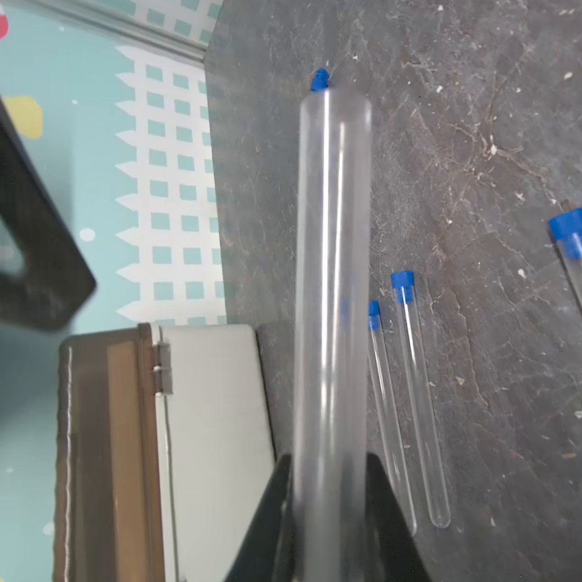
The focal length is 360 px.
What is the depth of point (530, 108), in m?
0.197
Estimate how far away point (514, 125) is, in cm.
20.4
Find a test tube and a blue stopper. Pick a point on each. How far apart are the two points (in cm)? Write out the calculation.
Test tube: pixel (401, 278), depth ~ 26.0 cm
Blue stopper: pixel (571, 225), depth ~ 17.0 cm
Gap across the image ~ 6.7 cm
Depth gap = 26.0 - 17.0 = 9.0 cm
Distance = sqrt(gap across the image**2 + depth gap**2) = sqrt(6.7**2 + 9.0**2) = 11.2 cm
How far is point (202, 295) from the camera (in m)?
0.634
